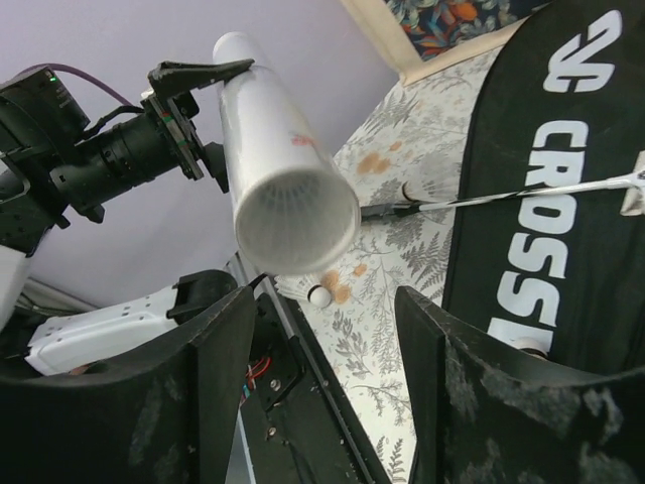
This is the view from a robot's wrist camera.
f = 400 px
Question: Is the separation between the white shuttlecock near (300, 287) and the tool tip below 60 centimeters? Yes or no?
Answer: yes

